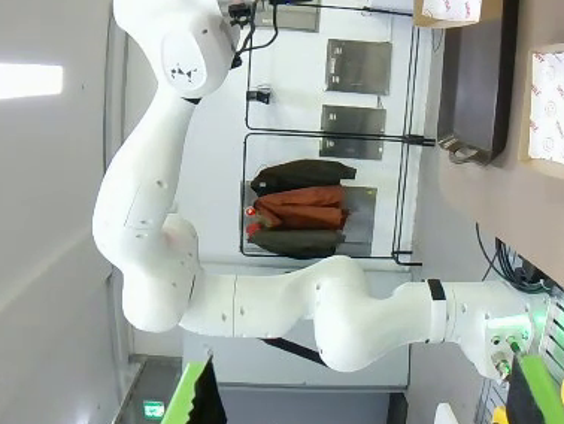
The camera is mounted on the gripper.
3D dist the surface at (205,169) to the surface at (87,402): 7.0 ft
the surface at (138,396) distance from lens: 15.8 ft
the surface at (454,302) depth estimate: 3.0 ft
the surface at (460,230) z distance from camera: 11.1 ft
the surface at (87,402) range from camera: 12.4 ft
